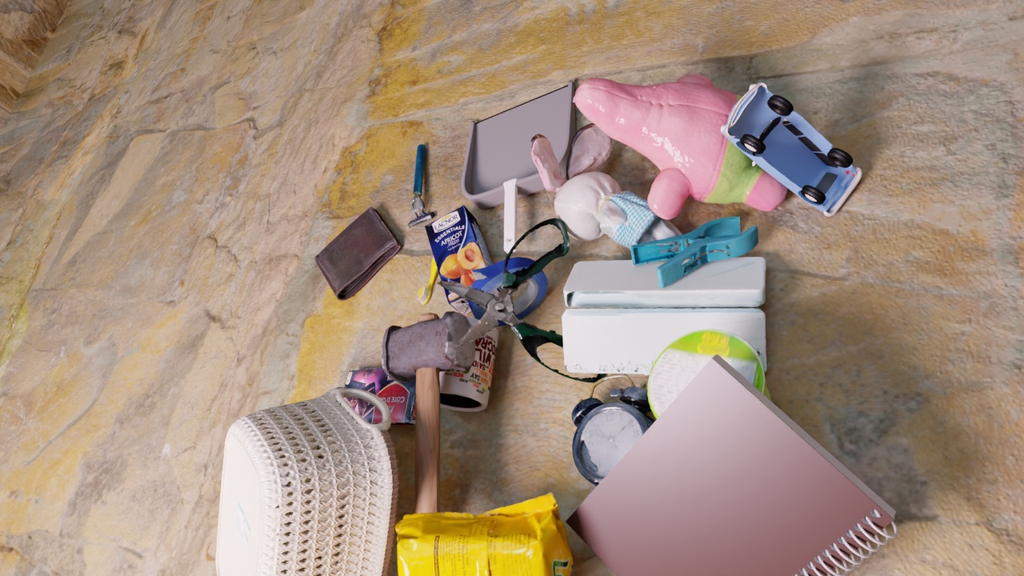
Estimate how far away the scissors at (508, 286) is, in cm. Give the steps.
Edge pixels: (544, 220), (584, 382)
Actual span parallel to the image plane ≈ 17.9 cm
Apparent span = √((584 - 544)² + (382 - 220)²) = 167 px
Focal length ≈ 730 px
Distance from the camera = focal length · actual span / apparent span = 730 · 17.9 / 167 = 78.2 cm
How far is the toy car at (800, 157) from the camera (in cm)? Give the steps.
Edge pixels: (735, 103), (846, 201)
Actual span parallel to the image plane ≈ 14.1 cm
Apparent span = √((846 - 735)² + (201 - 103)²) = 148 px
Distance from the camera = focal length · actual span / apparent span = 730 · 14.1 / 148 = 69.5 cm
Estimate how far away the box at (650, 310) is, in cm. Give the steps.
Edge pixels: (561, 320), (766, 316)
Actual span parallel to the image plane ≈ 20.5 cm
Apparent span = √((766 - 561)² + (320 - 316)²) = 205 px
Distance from the camera = focal length · actual span / apparent span = 730 · 20.5 / 205 = 73.0 cm
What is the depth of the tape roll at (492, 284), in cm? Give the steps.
Edge pixels: (471, 286), (548, 286)
Actual span parallel to the image plane ≈ 8.7 cm
Apparent span = 548 - 471 = 77 px
Distance from the camera = focal length · actual span / apparent span = 730 · 8.7 / 77 = 82.5 cm
